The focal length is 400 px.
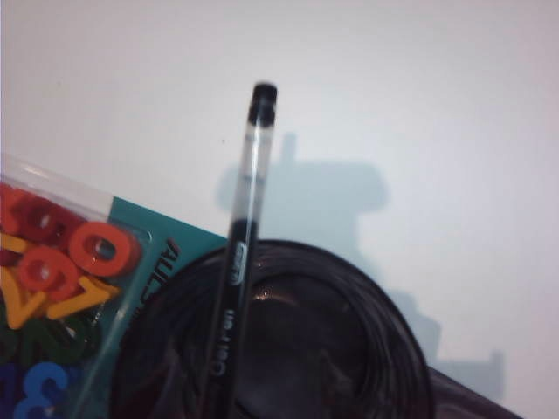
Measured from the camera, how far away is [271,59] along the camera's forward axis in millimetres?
225

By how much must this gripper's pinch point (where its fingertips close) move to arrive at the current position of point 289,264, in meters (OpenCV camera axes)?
(0.011, -0.009, 0.098)

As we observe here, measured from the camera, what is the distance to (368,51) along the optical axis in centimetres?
22.2

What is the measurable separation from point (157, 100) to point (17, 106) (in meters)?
0.084

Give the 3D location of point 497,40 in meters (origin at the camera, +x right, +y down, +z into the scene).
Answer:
(0.116, -0.091, 0.217)

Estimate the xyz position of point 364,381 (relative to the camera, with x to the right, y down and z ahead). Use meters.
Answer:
(0.036, 0.078, 0.181)

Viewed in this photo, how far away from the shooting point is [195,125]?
0.719 ft

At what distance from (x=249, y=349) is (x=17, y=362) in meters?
0.108

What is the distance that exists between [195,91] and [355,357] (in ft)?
0.537

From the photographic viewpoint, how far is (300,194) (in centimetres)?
20.5

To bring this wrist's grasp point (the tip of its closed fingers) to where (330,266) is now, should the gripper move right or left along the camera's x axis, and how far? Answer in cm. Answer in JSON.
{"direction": "right", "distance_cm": 3.1}

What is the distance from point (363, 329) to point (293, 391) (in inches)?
1.68

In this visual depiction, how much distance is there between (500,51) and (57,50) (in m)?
0.253

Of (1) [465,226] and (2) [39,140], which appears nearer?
(1) [465,226]

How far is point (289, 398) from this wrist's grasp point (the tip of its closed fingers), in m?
0.100

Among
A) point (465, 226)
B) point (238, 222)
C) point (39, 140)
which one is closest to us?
point (238, 222)

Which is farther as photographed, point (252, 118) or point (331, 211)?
point (331, 211)

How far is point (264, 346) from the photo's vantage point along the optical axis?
0.187 meters

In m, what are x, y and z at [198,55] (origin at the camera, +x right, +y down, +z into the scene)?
(-0.049, -0.088, 0.230)

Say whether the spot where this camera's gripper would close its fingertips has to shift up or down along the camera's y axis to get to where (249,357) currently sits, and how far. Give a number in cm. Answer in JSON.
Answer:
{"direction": "down", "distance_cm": 3.3}

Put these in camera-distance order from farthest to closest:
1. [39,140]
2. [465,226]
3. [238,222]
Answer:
[39,140] > [465,226] > [238,222]

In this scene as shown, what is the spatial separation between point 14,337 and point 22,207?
0.064 meters

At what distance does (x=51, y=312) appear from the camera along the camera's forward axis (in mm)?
189

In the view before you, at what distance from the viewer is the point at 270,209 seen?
0.672 ft

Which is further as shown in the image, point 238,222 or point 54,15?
point 54,15

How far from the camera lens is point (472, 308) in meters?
0.186

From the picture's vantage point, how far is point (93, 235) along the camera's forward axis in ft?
0.645
